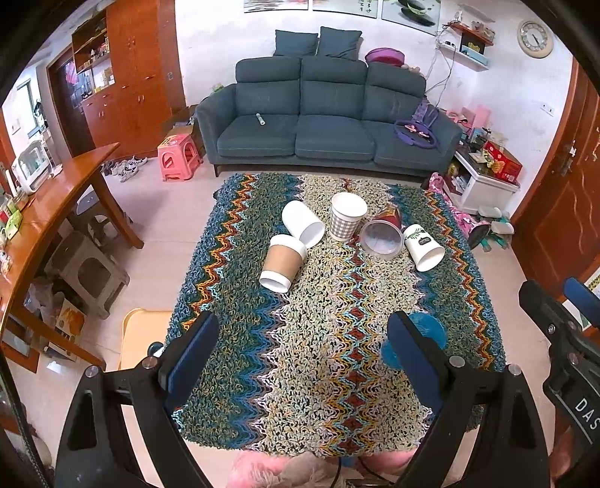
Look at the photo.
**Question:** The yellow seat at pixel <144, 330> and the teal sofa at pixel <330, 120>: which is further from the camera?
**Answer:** The teal sofa

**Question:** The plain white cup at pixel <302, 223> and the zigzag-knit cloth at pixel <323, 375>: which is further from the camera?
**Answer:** The plain white cup

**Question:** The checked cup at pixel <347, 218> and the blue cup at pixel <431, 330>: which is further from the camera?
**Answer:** The checked cup

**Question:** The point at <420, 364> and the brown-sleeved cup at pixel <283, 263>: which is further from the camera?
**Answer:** The brown-sleeved cup at pixel <283, 263>

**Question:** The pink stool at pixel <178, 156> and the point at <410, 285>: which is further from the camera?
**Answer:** The pink stool at pixel <178, 156>

